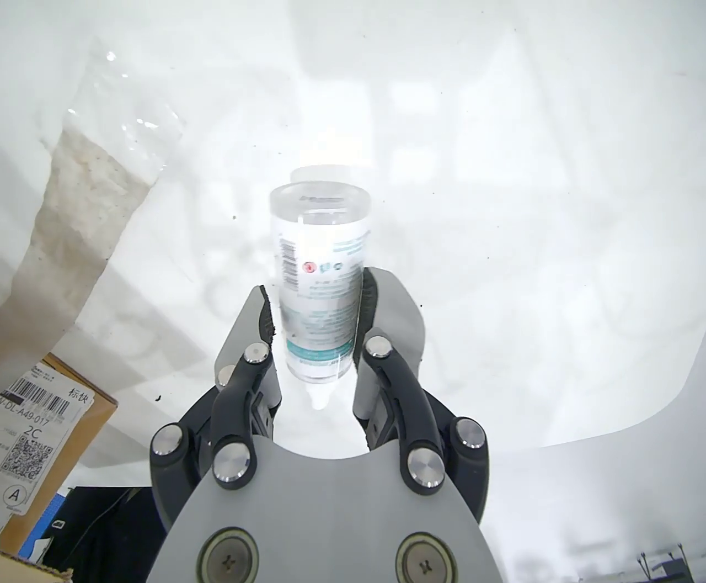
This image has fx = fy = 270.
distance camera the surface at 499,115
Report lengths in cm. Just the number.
9.6
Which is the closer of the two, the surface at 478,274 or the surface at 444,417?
surface at 444,417
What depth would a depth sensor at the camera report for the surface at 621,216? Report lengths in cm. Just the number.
11.0
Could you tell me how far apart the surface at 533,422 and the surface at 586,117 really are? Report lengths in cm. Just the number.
21.9
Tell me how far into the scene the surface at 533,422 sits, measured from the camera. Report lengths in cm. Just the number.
20.4
